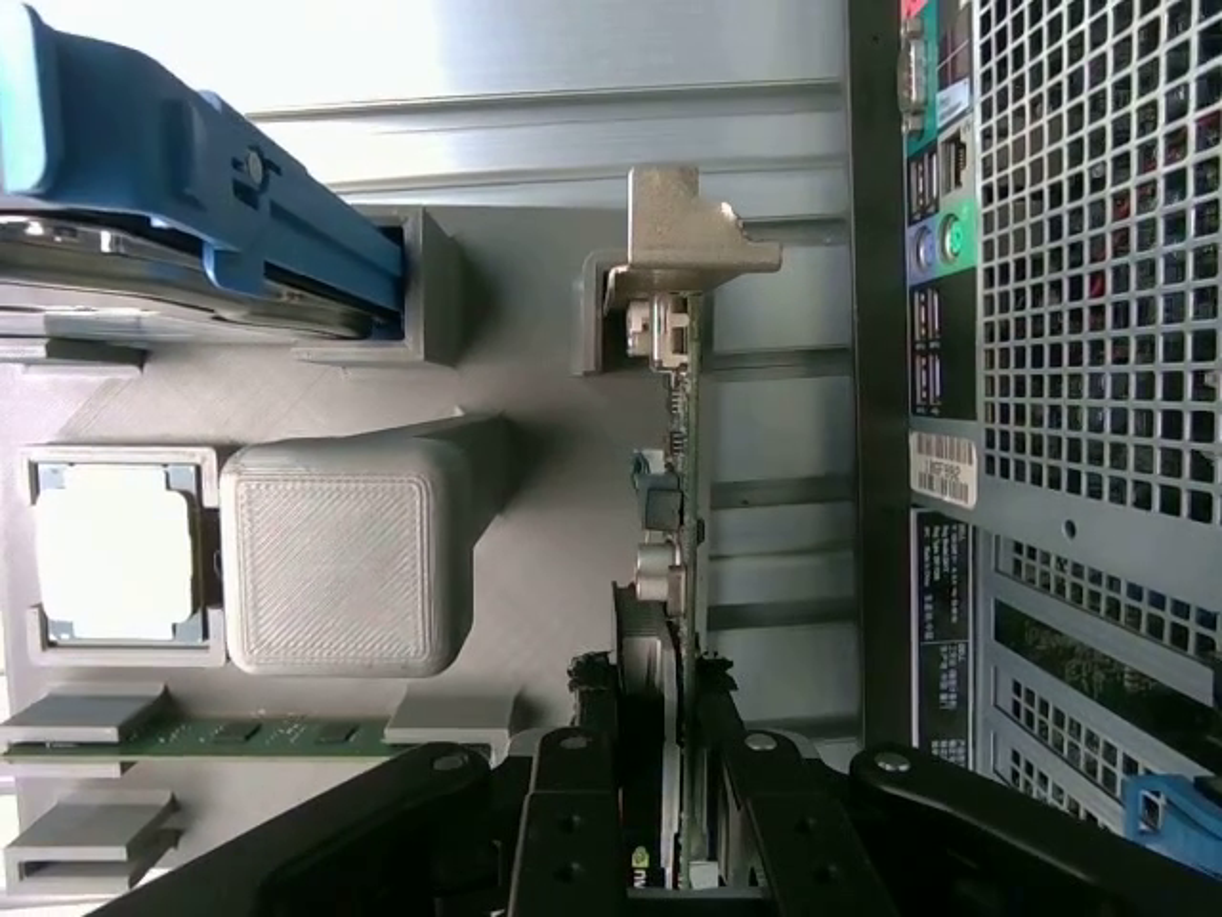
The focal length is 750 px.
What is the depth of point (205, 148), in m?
0.09
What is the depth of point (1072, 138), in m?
0.14
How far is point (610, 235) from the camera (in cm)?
22.3
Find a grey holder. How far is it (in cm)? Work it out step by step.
Location: (350, 533)
Endpoints: (222, 546), (472, 546)
Size in the image = 472 − 222 = 250 px
Physical size ≈ 3.0 cm
Distance from the camera = focal length × physical size ÷ size in the image = 750 × 3.0 ÷ 250 = 9.0 cm
